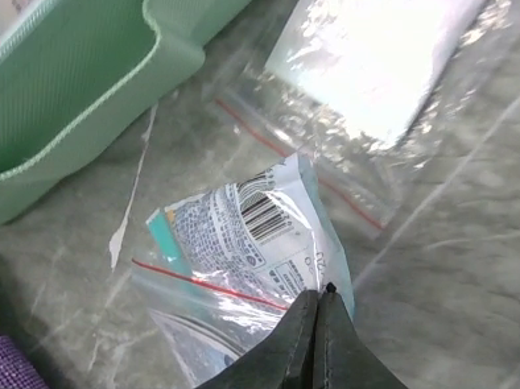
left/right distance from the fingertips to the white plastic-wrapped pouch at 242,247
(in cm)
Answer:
2.4 centimeters to the left.
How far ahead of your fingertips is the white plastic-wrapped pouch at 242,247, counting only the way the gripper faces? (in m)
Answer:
Roughly 0.017 meters.
